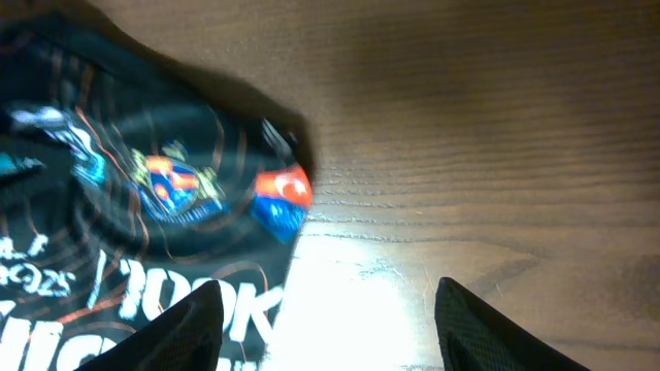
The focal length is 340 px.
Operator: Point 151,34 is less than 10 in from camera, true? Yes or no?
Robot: Yes
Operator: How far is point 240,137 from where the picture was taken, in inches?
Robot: 7.0 in
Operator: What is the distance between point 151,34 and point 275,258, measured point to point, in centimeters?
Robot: 14.2 cm
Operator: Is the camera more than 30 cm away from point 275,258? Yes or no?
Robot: No
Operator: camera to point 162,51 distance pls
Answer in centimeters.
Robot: 18.3 cm
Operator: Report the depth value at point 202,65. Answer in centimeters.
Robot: 18.3 cm
